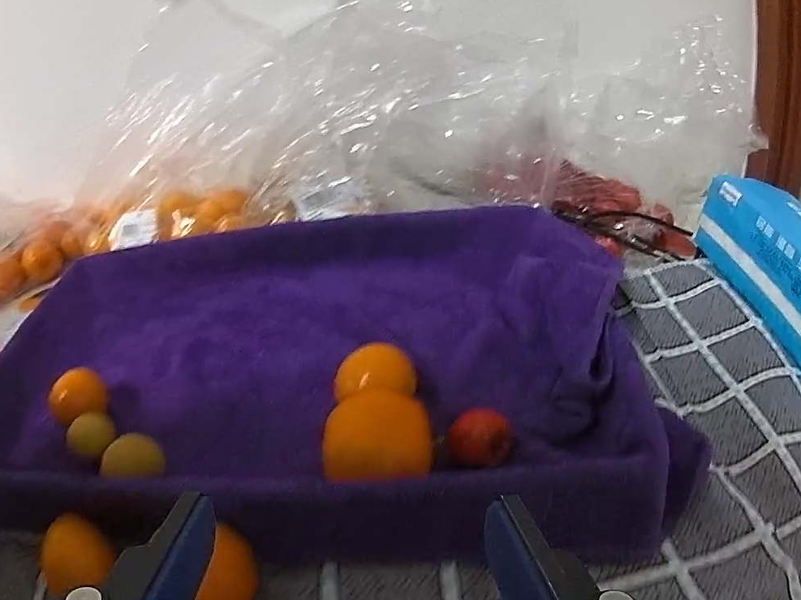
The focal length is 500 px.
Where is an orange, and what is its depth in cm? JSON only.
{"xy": [379, 430], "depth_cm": 16.8}
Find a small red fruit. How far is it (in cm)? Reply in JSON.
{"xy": [478, 438], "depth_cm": 18.1}
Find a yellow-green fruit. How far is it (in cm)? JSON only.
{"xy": [131, 456], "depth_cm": 19.1}
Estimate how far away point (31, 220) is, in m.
0.381
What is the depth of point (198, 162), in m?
0.366
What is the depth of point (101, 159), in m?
0.367
